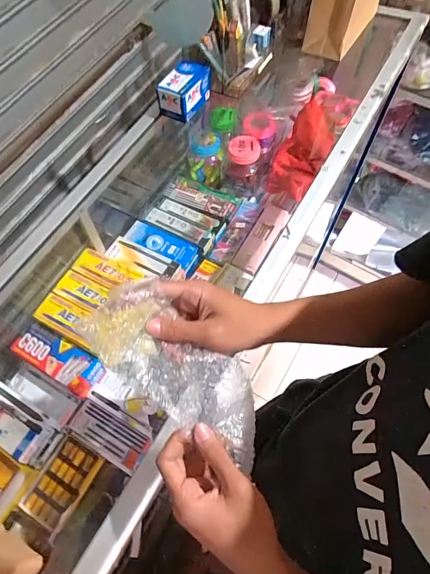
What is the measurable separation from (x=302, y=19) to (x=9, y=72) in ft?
2.02

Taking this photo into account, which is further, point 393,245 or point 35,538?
point 393,245

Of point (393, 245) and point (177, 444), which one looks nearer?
point (177, 444)

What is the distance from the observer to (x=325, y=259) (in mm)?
1605

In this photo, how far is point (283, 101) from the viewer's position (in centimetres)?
82.9

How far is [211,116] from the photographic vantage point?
866 millimetres

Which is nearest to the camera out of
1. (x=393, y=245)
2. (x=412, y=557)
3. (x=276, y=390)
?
(x=412, y=557)

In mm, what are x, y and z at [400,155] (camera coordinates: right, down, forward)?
(607, -430, 1284)

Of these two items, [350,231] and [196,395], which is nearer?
[196,395]

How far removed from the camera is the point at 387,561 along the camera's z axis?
27.5cm

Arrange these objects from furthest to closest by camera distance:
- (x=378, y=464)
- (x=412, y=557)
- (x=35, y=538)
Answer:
(x=35, y=538), (x=378, y=464), (x=412, y=557)

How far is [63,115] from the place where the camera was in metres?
0.89

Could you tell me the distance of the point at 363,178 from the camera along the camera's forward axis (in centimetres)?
142.6

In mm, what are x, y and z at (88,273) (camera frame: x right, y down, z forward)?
(-243, -22, 649)

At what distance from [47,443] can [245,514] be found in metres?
0.42

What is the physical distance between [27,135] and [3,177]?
0.12 meters

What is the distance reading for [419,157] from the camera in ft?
4.16

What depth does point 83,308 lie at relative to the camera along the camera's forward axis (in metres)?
0.61

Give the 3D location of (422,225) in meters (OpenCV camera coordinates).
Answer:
(0.713, -0.204, 1.330)

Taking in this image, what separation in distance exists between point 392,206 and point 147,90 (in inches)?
36.05

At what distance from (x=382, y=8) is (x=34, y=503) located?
119.5 centimetres

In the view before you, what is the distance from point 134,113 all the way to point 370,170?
862 millimetres

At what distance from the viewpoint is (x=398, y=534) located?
274mm
